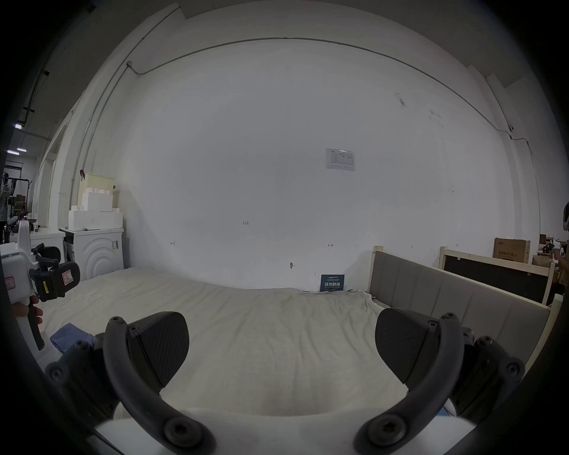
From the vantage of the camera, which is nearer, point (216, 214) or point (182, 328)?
point (182, 328)

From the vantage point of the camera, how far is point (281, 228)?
3.840ft

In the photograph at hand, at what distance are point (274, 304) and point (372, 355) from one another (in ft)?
1.921

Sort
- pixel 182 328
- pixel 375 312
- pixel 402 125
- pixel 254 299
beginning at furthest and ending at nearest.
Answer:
1. pixel 402 125
2. pixel 254 299
3. pixel 375 312
4. pixel 182 328

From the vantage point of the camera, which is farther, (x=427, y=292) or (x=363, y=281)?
(x=363, y=281)

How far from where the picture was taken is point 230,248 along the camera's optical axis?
1.180 m

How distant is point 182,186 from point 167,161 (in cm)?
32.9

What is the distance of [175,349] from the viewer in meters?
0.061

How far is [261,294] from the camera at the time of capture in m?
1.030

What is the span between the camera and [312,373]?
1.290 feet

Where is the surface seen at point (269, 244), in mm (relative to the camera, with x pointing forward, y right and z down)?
(1174, -110, 114)

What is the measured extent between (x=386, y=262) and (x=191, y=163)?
5.197ft

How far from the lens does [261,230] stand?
117.3cm

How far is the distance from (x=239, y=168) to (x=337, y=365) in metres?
1.276

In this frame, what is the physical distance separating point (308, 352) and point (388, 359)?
1.889ft

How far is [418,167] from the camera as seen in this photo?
3.683 feet

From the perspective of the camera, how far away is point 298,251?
1.171 meters

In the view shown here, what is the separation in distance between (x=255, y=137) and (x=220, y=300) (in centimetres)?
115.4

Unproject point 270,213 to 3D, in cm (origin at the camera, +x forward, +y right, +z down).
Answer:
(116.9, -10.3, -10.2)

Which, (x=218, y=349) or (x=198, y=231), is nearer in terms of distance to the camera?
(x=218, y=349)

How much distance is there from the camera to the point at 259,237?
3.853 feet

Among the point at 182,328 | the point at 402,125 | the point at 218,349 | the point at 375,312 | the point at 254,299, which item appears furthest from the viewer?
the point at 402,125

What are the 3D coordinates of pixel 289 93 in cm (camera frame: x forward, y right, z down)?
(113.6, 4.1, -114.1)
